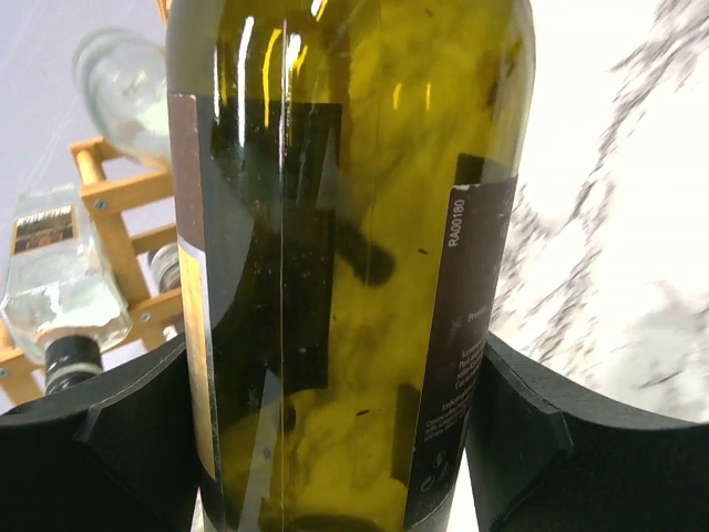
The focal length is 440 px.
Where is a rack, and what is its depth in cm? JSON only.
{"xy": [106, 198], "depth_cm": 30.3}
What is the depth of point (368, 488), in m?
0.09
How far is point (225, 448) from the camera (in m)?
0.09
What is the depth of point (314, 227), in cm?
7.0
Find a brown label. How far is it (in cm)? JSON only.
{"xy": [45, 227], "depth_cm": 34.3}
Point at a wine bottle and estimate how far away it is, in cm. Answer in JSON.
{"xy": [348, 133], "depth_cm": 6.5}
